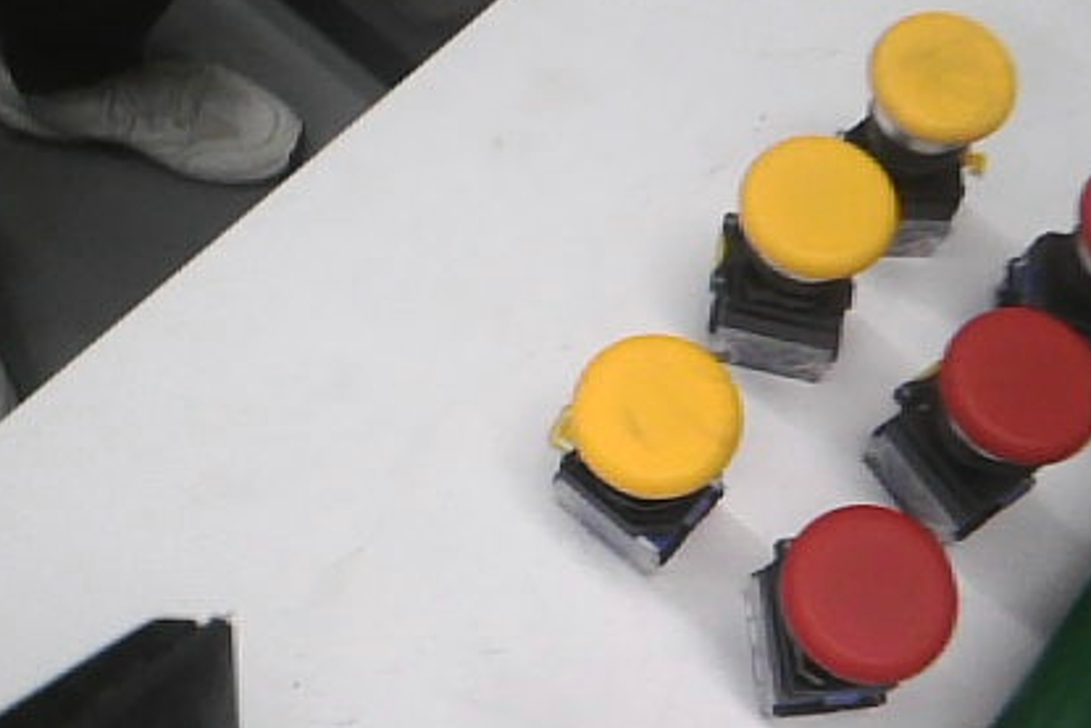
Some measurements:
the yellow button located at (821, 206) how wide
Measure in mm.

Around 38 mm

